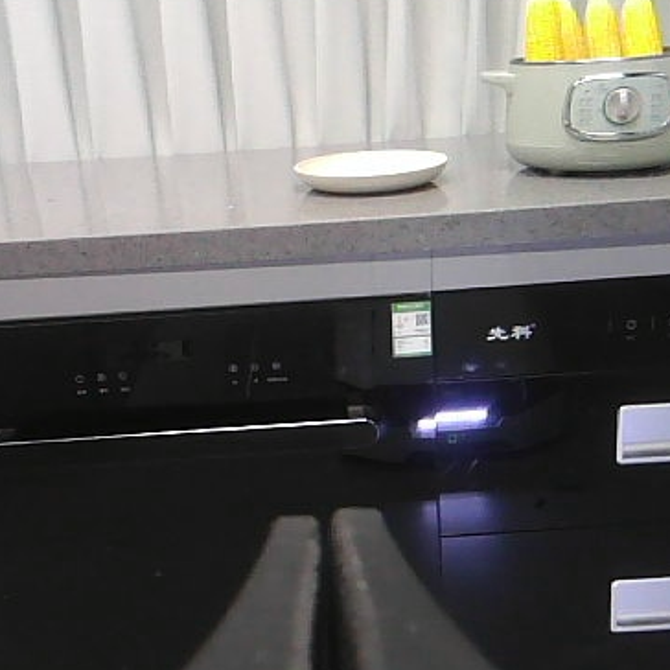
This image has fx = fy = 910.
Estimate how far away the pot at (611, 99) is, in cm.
102.6
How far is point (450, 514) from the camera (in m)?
1.10
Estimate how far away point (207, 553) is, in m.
1.11
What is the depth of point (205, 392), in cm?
104.9
